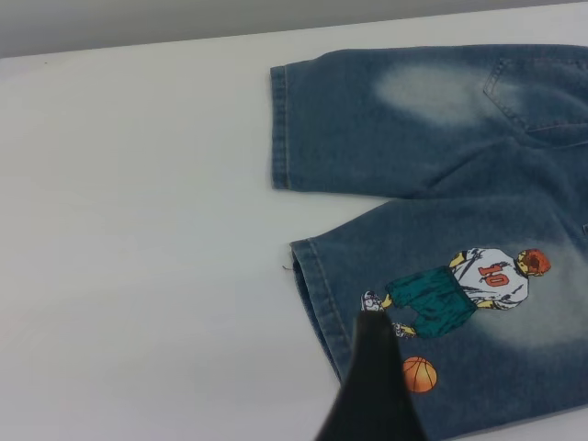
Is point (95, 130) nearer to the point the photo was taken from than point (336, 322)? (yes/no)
no
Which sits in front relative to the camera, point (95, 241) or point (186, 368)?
point (186, 368)
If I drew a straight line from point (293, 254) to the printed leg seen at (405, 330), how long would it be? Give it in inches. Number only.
4.6
